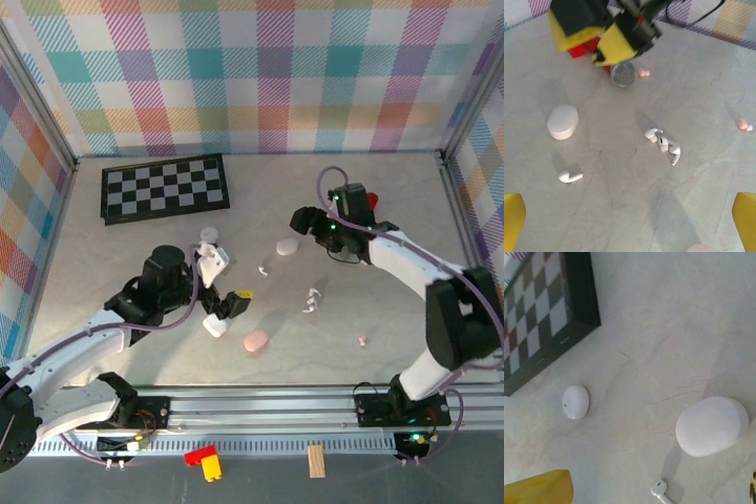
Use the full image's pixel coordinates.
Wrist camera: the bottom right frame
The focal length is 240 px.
1. will need to grip the white case at (712, 426), how wide is it
Measure in cm.
4.1
2. How long is it, the white case at (712, 426)? Measure in cm.
6.1
3. For this image, determine the depth of the white case at (712, 426). Measure in cm.
18.2
